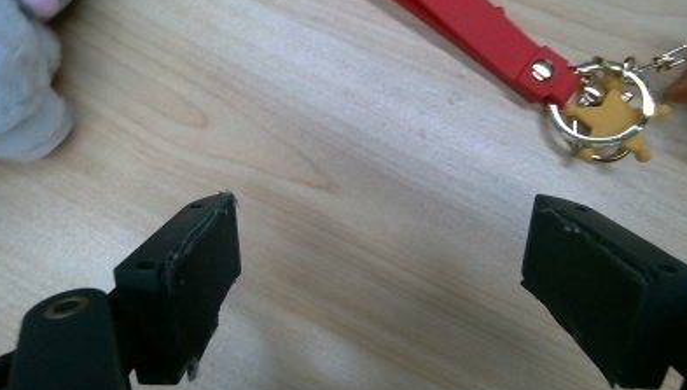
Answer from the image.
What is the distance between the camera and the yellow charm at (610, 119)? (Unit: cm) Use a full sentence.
The estimated depth of the yellow charm at (610, 119) from the camera is 12.3 cm.
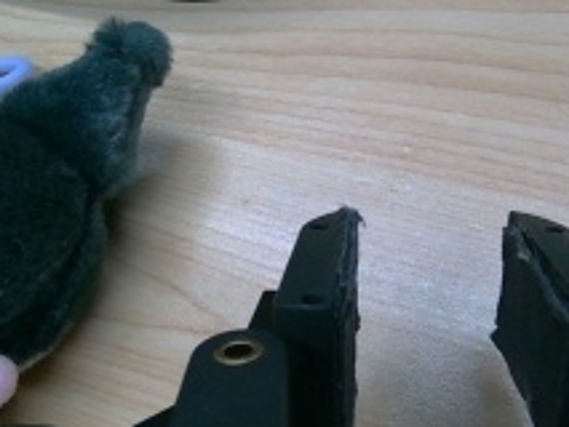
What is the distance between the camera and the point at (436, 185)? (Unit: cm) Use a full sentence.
The estimated depth of the point at (436, 185) from the camera is 13.8 cm.
